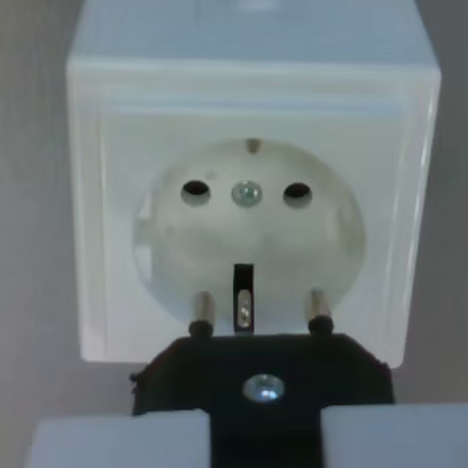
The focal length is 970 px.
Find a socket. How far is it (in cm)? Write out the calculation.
Position in the image: (250, 113)
Endpoints: (71, 167), (425, 171)
Apparent span = sqrt((425 - 71)**2 + (171 - 167)**2) = 354 px
Physical span ~ 5.8 cm
Depth = focal length * physical span / apparent span = 970 * 5.8 / 354 = 15.9 cm
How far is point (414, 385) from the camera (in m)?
0.24
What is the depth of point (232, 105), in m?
0.15
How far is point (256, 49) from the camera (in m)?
0.16
